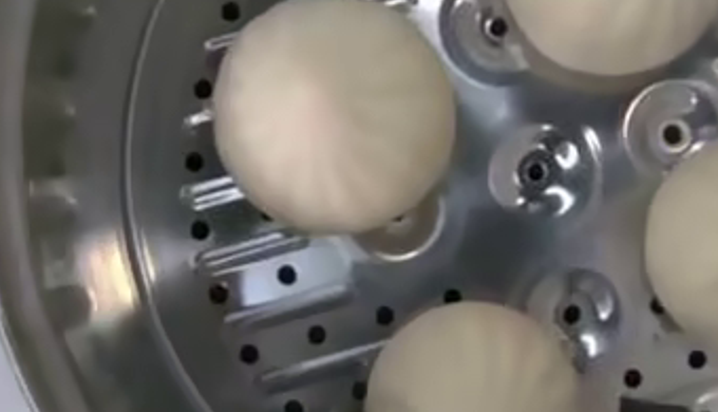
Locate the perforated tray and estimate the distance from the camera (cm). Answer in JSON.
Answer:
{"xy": [539, 167], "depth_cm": 24.2}

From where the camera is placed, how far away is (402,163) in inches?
8.28

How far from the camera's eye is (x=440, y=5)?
0.25 meters

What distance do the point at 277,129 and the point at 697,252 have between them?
13.0 centimetres

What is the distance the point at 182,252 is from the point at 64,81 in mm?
66

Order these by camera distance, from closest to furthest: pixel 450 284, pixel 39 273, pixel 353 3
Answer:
pixel 39 273
pixel 353 3
pixel 450 284

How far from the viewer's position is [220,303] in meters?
0.25

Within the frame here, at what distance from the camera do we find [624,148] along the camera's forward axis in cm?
23.7

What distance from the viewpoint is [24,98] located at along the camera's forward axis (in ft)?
0.64

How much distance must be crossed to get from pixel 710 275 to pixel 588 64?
7.6 centimetres

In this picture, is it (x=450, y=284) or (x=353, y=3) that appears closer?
(x=353, y=3)

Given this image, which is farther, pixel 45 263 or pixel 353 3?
pixel 353 3

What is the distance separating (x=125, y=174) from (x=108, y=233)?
22 millimetres

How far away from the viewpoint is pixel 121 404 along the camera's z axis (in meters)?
0.20

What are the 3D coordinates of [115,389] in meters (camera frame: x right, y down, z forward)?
(-0.067, 0.051, 0.203)

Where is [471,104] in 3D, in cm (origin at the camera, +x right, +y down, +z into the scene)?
(4.0, -3.5, 24.6)

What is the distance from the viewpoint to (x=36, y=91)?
0.20 metres

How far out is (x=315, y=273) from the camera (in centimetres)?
24.8
